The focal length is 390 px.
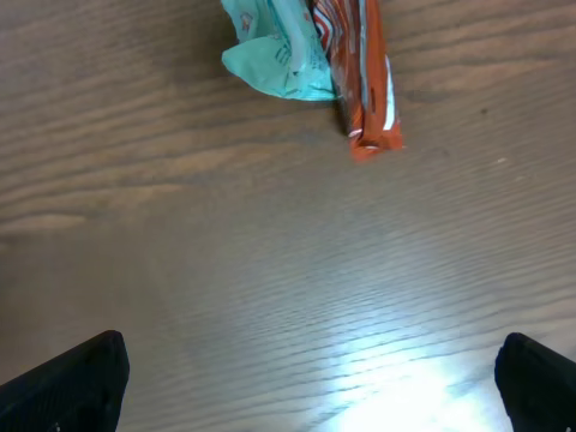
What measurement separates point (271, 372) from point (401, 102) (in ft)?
0.690

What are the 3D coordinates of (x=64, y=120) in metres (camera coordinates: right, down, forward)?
(-0.157, -0.067, 0.280)

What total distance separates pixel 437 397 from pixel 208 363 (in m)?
0.166

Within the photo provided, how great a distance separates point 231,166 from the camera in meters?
0.274

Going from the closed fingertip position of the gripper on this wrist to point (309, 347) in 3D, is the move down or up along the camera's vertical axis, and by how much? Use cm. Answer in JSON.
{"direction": "down", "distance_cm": 5.9}

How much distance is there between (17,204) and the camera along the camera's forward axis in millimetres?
285

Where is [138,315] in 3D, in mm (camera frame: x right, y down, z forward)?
(-106, 71, 283)

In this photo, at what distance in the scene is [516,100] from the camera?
0.258m

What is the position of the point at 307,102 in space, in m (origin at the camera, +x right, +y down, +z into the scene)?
(0.014, -0.078, 0.268)

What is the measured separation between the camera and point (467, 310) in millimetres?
267

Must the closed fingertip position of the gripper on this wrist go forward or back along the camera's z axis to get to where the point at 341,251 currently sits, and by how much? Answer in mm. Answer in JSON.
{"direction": "forward", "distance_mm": 176}

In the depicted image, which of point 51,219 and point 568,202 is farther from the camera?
point 51,219

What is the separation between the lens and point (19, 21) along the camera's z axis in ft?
0.917

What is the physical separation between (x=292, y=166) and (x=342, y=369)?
0.148m

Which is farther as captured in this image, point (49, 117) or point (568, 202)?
point (49, 117)

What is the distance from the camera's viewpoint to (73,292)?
0.936 ft

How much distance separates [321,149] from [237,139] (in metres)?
0.059

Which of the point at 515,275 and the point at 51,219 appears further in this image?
the point at 51,219

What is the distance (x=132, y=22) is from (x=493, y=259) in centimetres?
30.1

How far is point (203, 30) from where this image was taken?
27.1cm

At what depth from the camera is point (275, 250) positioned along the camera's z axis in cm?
27.4

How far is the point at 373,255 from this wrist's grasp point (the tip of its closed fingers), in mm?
184

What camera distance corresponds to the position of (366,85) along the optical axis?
232mm

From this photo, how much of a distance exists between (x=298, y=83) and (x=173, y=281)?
0.160m

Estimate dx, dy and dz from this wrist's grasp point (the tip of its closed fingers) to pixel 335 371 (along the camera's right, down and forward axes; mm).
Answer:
(30, 77, 180)
